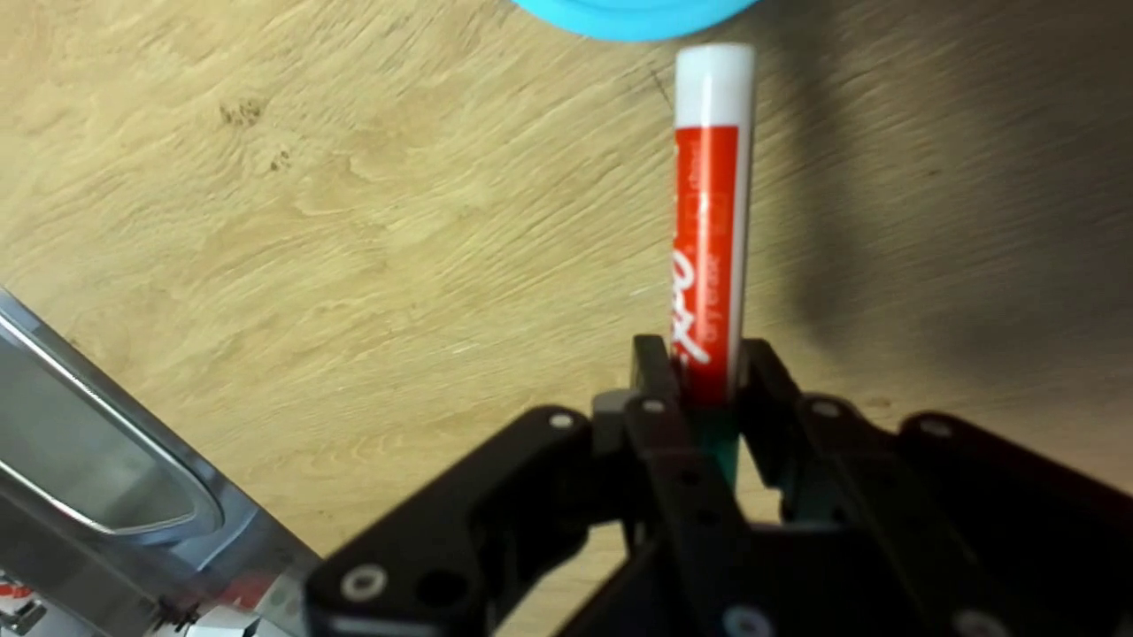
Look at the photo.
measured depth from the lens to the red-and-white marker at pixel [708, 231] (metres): 0.142
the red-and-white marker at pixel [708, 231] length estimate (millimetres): 79
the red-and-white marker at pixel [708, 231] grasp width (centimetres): 1.5
